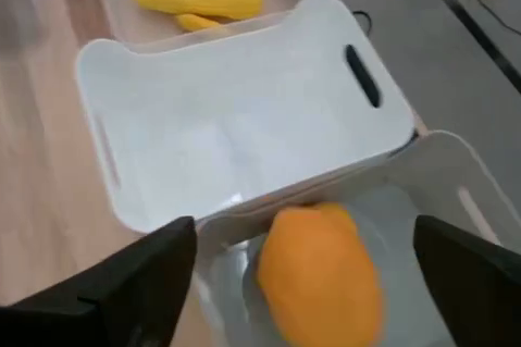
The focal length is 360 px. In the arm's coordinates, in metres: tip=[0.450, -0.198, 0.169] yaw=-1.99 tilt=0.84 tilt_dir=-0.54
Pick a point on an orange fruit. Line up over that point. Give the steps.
Orange fruit: pixel (318, 282)
Going straight down, the gripper lands at: (261, 296)
Error right in the image ≈ 0.032 m
Error up in the image ≈ 0.006 m
Image right, in the arm's axes = (cos(yaw), sin(yaw)) = (cos(-1.99), sin(-1.99)) = (-0.407, -0.913)
Image up, in the arm's axes = (-sin(yaw), cos(yaw)) = (0.913, -0.407)
Move = error right * image right + error up * image up = 0.032 * (-0.407, -0.913) + 0.006 * (0.913, -0.407) = (-0.008, -0.032) m
New position = tip + move = (0.450, -0.198) + (-0.008, -0.032) = (0.442, -0.230) m
Distance to move = sqrt((-0.008)^2 + (-0.032)^2) = 0.033 m
Already lined up (within 0.02 m)? 0.033 >= 0.02, so no
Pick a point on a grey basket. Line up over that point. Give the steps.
Grey basket: pixel (464, 210)
Going straight down, the gripper lands at: (261, 296)
Error right in the image ≈ 0.146 m
Error up in the image ≈ 0.060 m
Image right, in the arm's axes = (cos(yaw), sin(yaw)) = (cos(-1.99), sin(-1.99)) = (-0.407, -0.913)
Image up, in the arm's axes = (-sin(yaw), cos(yaw)) = (0.913, -0.407)
Move = error right * image right + error up * image up = 0.146 * (-0.407, -0.913) + 0.060 * (0.913, -0.407) = (-0.005, -0.158) m
New position = tip + move = (0.450, -0.198) + (-0.005, -0.158) = (0.445, -0.356) m
Distance to move = sqrt((-0.005)^2 + (-0.158)^2) = 0.158 m
Already lined up (within 0.02 m)? 0.158 >= 0.02, so no
